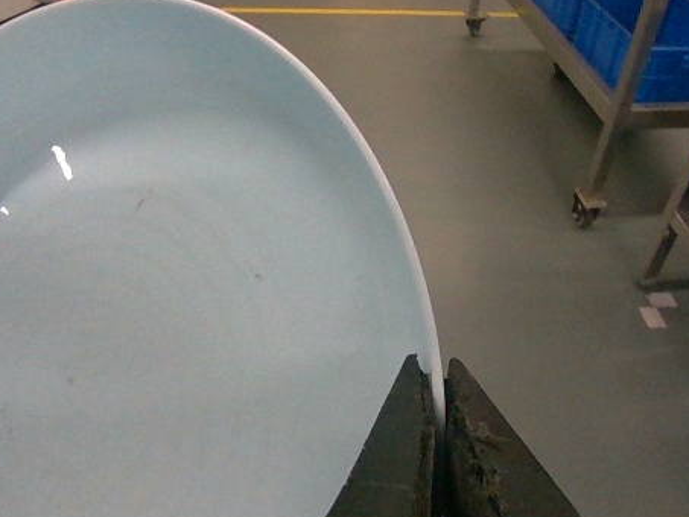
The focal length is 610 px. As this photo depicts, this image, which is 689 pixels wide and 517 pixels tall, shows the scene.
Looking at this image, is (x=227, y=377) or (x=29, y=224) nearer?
(x=227, y=377)

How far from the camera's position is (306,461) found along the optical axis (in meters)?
0.116

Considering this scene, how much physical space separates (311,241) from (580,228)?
1801mm

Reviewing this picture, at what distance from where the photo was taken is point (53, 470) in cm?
14.1

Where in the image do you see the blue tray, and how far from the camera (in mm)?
(688, 69), 1488 mm

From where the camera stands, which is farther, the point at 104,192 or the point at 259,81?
the point at 104,192

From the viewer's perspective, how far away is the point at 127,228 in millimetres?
147

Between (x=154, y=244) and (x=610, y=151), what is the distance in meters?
1.683

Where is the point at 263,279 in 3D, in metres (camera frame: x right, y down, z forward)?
(-0.017, 0.004, 0.128)

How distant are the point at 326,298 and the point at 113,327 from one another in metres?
0.055

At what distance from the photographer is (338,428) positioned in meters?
0.111

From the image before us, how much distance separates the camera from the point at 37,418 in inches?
5.76

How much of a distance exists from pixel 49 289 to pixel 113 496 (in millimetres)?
53

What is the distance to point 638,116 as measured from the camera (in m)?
1.533

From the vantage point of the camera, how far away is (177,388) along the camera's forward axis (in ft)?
0.433

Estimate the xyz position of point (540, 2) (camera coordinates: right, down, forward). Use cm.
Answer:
(69.2, -90.6, 207.8)

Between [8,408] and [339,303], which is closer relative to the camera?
[339,303]

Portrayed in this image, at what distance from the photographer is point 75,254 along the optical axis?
0.499ft
